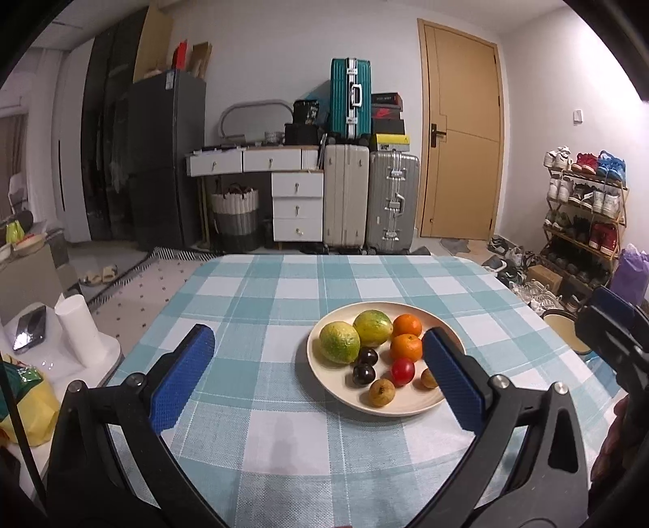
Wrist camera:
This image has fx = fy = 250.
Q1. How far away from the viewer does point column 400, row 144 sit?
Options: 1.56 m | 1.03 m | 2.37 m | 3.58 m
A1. 1.56 m

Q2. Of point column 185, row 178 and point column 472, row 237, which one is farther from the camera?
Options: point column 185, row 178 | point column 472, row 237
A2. point column 472, row 237

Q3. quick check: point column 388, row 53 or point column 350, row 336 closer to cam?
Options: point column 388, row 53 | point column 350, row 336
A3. point column 350, row 336

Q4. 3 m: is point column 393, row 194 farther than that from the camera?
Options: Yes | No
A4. No

